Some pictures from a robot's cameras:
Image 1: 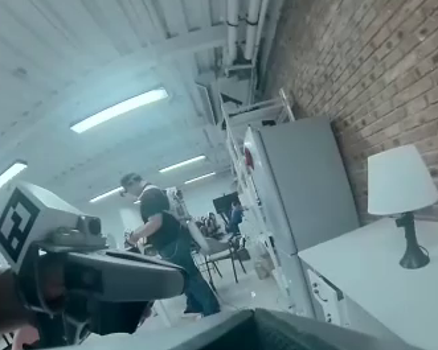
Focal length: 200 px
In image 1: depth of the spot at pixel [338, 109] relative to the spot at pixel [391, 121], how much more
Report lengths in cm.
The gap is 41.5 centimetres.
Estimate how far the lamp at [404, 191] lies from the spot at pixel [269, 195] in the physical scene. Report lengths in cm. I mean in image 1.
About 91.8 centimetres, straight-line.
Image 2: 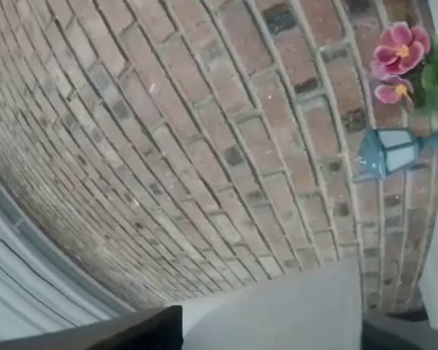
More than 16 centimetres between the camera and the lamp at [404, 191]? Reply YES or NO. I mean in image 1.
YES
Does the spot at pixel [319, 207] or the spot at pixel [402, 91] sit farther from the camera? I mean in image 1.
Farther: the spot at pixel [319, 207]
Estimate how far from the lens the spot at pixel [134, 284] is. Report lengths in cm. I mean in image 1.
Roughly 14.1 centimetres.
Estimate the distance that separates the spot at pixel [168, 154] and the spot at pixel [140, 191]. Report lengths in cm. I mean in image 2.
About 16.6 centimetres apart.
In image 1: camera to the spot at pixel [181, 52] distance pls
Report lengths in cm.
I'd say 192.3 centimetres.
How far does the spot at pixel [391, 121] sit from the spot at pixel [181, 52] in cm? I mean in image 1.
Estimated: 190.9 centimetres.
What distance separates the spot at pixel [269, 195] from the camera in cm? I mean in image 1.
I'd estimate 127.2 centimetres.
